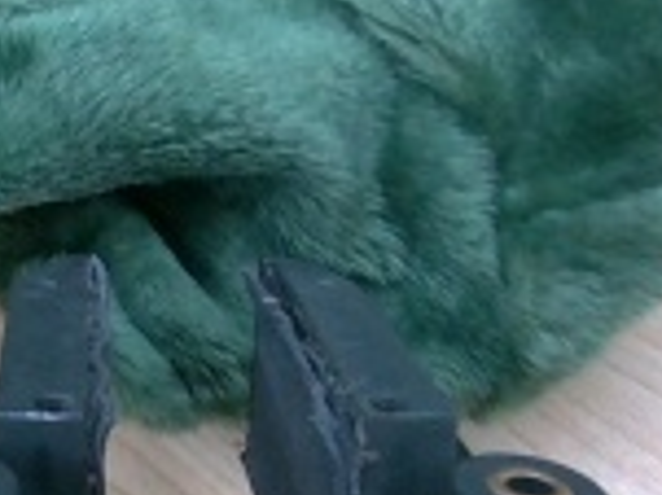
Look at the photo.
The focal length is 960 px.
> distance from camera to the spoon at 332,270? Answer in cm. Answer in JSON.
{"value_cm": null}
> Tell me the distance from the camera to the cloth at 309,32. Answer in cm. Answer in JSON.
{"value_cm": 12.3}
